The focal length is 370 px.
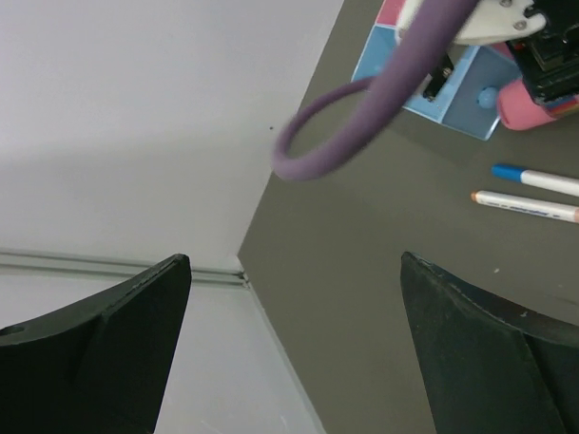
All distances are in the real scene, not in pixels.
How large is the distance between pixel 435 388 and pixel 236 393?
21.41 inches

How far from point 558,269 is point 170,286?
12.52 inches

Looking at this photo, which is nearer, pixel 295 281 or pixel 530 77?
pixel 530 77

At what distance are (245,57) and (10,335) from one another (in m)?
0.623

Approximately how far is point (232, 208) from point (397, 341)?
441mm

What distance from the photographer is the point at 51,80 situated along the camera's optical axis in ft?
1.717

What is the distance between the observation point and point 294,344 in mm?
600

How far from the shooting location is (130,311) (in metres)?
0.098

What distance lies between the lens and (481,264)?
36.0 cm

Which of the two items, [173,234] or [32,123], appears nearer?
[32,123]

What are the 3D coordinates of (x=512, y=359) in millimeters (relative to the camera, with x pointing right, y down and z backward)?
(43, 27, -71)

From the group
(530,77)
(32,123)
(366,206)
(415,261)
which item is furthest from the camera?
(32,123)

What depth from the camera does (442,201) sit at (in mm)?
407

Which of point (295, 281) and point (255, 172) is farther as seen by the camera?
point (255, 172)

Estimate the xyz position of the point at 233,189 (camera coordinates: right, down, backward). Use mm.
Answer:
(-111, -55, -739)

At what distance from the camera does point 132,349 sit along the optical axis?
0.324 feet

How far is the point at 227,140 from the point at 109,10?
264 mm

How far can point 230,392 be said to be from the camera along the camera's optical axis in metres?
0.585

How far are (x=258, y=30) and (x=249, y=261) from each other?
43.5 centimetres

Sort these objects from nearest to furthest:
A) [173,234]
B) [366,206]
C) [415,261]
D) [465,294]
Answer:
[465,294] → [415,261] → [366,206] → [173,234]

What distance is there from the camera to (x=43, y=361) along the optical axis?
65 mm

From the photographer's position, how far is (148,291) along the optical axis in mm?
110

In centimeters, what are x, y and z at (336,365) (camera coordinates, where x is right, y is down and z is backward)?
(6.4, 20.4, -51.0)
